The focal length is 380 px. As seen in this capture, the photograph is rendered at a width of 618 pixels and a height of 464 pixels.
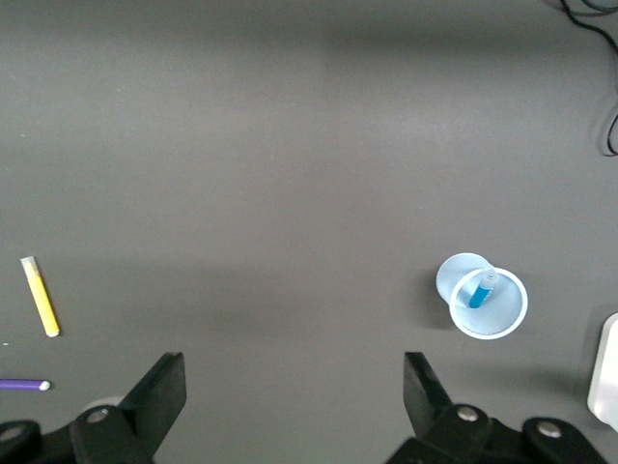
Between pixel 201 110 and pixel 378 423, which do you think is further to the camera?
pixel 378 423

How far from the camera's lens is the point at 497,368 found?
557 millimetres

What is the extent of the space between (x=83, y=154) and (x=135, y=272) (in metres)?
0.19

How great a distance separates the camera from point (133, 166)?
1.793 ft

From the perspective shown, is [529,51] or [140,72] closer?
[529,51]

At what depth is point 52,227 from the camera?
1.874 ft

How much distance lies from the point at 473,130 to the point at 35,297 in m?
0.70

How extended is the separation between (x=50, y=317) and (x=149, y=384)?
59.0 centimetres

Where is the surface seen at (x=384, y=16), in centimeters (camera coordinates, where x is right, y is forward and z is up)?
(9.7, 49.0, 28.6)

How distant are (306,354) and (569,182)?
44.7 cm

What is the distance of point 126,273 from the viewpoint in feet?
1.89

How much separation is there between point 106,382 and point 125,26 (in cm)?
54.6

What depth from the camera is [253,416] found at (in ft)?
1.97

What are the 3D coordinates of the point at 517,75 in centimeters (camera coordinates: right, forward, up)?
(27.2, 49.0, 20.9)

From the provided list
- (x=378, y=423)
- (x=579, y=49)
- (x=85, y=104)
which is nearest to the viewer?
(x=579, y=49)

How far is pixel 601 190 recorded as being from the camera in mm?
506

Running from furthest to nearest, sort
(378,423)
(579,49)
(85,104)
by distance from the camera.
(378,423) > (85,104) > (579,49)

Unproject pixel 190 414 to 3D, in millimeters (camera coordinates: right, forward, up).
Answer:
(-198, 607, -296)

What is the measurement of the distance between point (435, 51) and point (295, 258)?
34.1 centimetres

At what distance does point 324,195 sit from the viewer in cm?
53.4

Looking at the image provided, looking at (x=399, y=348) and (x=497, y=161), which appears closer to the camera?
(x=497, y=161)

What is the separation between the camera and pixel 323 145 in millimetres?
523

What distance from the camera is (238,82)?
517 millimetres
